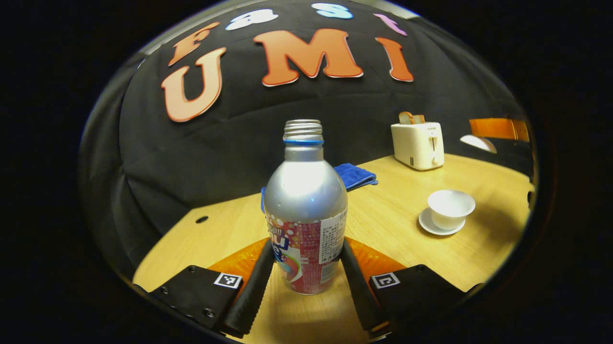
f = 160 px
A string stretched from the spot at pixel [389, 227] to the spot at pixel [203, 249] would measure 37 centimetres.
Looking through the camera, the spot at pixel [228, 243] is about 26 centimetres away.
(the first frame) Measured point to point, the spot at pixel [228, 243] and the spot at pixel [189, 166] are 36 centimetres apart.
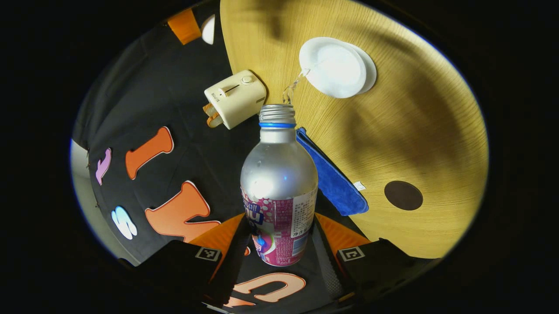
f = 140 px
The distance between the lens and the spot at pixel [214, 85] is 32 centimetres.
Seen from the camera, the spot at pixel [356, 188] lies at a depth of 32 centimetres.
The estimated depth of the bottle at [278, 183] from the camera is 9 centimetres.
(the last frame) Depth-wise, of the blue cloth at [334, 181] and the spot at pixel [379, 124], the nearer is the spot at pixel [379, 124].
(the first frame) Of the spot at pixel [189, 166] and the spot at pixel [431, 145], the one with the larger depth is the spot at pixel [189, 166].
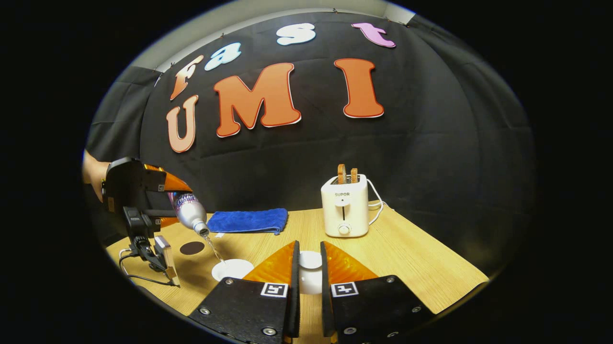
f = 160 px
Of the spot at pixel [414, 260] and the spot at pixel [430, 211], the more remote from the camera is the spot at pixel [430, 211].
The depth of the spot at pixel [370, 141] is 51 centimetres.
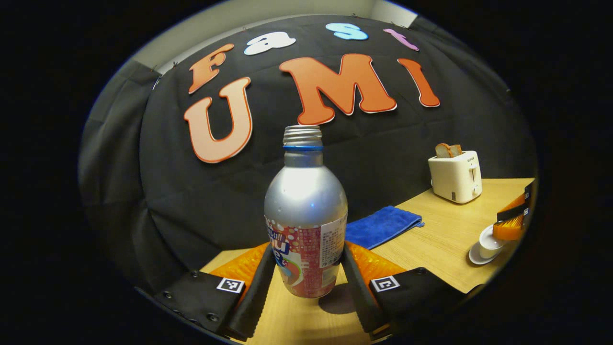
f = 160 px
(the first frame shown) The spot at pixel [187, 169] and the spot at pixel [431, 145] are 81 centimetres apart.
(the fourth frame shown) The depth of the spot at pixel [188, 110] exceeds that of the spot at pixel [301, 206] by 31 centimetres.
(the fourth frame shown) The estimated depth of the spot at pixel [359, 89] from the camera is 41 centimetres.
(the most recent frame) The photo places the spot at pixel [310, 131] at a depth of 9 centimetres.
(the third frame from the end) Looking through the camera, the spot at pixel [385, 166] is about 20 centimetres away.
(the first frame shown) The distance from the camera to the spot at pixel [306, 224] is 9 centimetres.
